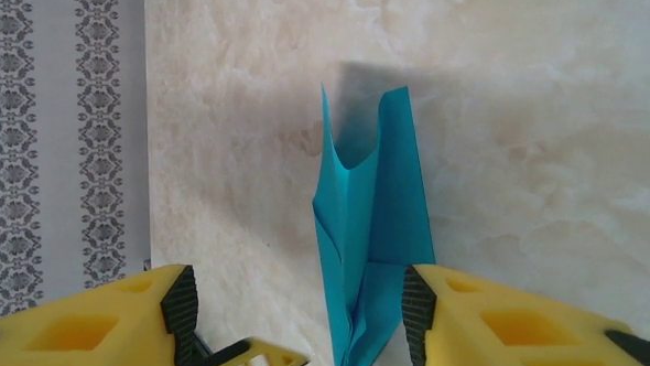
Q1. If the end effector travels 3.1 inches straight along where it's pointed, does it stop short of the paper @ (371, 224)?
A1. yes

Q2. In which direction and by how much should the end effector translate sideways to align with the paper @ (371, 224)? Give it in inches. Round it.
A2. 2 inches to the right

